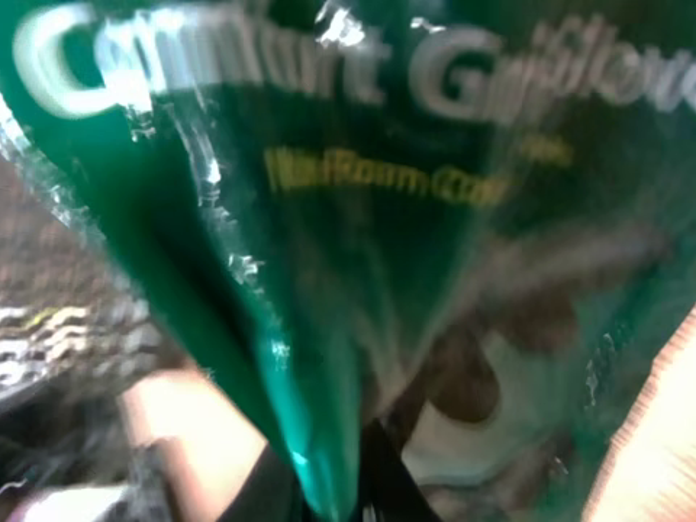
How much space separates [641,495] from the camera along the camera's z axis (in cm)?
15.1

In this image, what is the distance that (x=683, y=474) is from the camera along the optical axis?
143 millimetres

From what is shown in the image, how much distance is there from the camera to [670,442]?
0.479ft

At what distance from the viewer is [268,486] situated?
2.47 inches

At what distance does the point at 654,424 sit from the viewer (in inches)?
5.90

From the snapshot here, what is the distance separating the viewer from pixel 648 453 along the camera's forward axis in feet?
0.492
